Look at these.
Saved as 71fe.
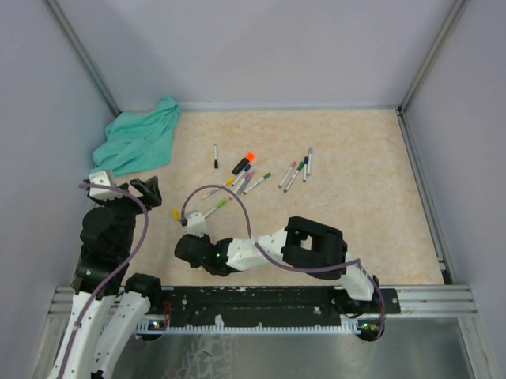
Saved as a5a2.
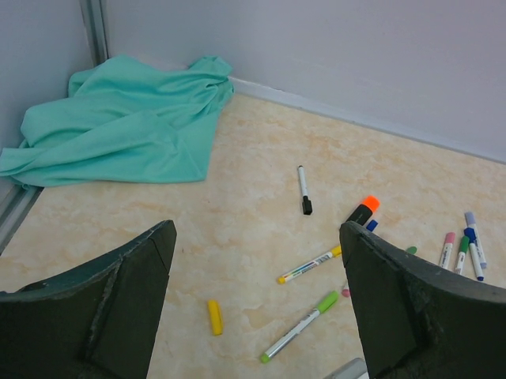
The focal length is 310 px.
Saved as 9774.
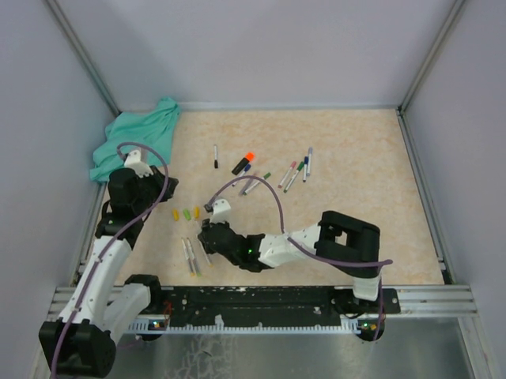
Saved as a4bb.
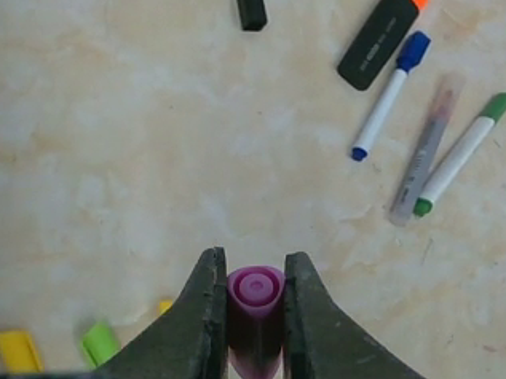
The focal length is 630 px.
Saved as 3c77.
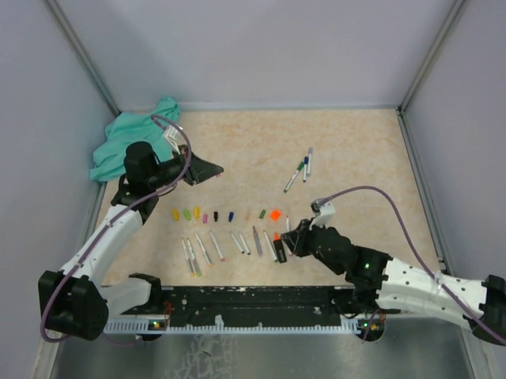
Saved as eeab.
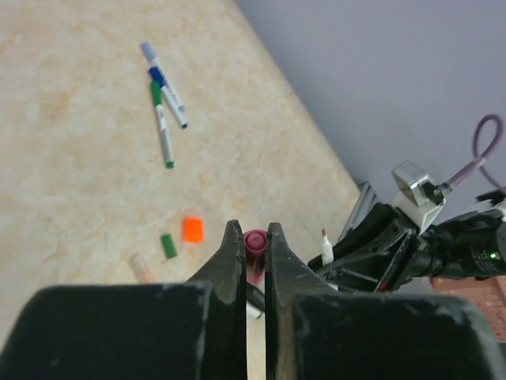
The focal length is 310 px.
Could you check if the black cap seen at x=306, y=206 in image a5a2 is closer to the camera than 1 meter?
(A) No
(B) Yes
B
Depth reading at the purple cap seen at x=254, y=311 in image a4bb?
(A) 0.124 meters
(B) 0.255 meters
A
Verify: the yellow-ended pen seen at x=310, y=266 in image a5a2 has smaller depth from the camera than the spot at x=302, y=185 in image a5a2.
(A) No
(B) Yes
B
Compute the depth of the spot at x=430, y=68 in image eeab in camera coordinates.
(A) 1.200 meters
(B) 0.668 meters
B
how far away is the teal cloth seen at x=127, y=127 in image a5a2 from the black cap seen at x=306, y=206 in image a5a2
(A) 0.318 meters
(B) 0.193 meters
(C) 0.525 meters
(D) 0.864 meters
A
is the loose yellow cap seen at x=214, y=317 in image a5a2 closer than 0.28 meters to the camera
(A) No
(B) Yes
A
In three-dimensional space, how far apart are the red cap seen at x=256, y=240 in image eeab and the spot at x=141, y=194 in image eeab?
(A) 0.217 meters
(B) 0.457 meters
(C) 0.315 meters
C
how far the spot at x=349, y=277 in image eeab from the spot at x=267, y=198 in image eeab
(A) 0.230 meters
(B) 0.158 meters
A
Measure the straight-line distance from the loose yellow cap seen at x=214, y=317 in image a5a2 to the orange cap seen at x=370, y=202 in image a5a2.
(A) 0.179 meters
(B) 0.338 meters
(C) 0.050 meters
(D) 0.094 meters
B
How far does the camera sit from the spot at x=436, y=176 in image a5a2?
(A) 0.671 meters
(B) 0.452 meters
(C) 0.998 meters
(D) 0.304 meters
A
